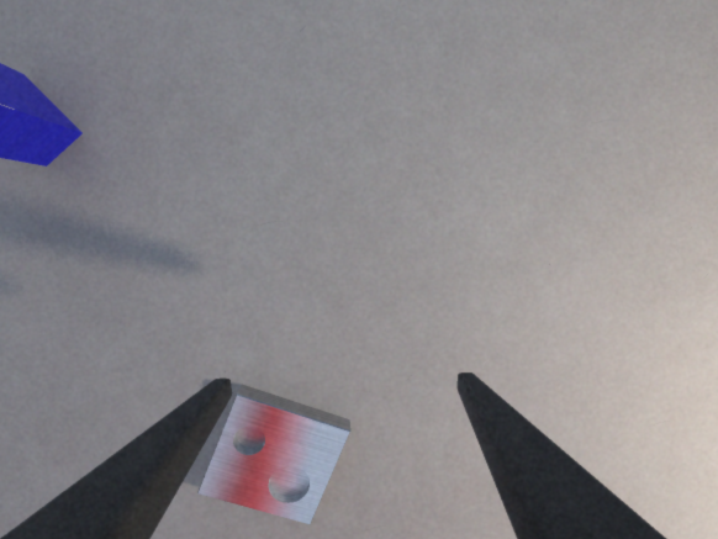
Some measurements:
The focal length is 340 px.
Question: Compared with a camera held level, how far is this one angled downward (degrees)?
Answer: 80

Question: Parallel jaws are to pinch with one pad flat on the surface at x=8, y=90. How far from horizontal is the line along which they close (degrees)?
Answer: 0

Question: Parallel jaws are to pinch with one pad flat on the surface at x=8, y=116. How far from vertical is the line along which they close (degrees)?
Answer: 90

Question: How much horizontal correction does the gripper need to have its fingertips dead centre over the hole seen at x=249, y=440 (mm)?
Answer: 71

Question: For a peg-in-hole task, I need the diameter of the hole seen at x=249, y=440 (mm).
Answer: 16

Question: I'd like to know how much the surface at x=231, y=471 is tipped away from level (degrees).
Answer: 0

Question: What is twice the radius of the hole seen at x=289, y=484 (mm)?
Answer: 21

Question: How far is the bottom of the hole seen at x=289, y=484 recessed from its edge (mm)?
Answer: 4

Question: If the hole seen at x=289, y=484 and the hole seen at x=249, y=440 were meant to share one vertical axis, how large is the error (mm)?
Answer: 33

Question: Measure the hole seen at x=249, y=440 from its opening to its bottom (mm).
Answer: 6

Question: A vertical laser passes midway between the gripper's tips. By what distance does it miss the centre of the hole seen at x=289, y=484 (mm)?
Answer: 84

